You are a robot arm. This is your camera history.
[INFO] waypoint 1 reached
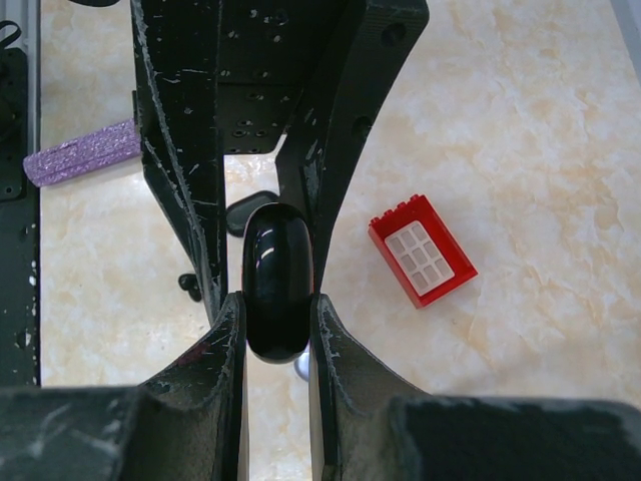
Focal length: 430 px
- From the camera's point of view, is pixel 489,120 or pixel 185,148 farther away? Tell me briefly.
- My answer is pixel 489,120.
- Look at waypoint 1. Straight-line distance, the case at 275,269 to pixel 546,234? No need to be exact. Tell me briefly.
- It comes to 428 mm.
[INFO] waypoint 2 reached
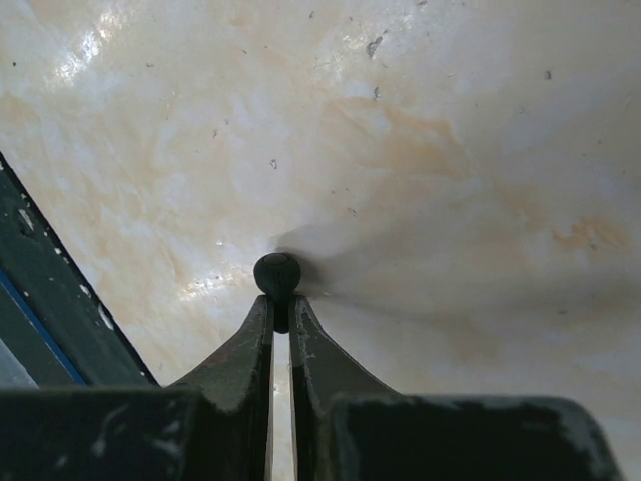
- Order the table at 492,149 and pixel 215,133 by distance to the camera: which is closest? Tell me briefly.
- The table at 492,149 is nearer.
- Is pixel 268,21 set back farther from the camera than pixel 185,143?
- No
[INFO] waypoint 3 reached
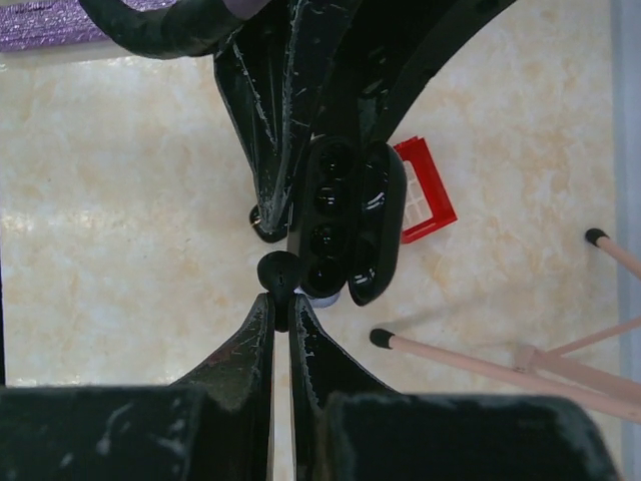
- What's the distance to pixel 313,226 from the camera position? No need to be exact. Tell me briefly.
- Depth: 170 mm.
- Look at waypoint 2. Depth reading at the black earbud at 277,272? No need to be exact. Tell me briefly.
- Roughly 143 mm.
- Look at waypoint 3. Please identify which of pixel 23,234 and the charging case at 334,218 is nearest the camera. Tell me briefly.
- Closer: the charging case at 334,218
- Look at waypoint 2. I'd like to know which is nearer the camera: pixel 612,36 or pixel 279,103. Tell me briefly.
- Pixel 612,36.
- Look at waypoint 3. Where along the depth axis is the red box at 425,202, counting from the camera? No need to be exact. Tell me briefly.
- 500 mm, roughly.
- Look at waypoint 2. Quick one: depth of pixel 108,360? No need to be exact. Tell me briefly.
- The camera is 238 mm from pixel 108,360.
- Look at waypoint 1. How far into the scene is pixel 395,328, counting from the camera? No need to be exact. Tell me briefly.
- The depth is 452 mm.
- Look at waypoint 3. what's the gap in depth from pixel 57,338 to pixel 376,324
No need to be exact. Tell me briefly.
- That's about 80 mm.
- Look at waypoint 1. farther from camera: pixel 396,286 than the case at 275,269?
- Yes
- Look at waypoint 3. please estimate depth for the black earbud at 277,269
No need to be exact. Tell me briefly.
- I'd say 142 mm.
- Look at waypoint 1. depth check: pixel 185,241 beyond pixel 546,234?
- No
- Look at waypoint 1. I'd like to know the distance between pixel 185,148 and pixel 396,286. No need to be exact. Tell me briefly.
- 359 mm or so.
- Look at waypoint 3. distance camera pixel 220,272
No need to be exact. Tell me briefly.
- Looks like 447 mm.
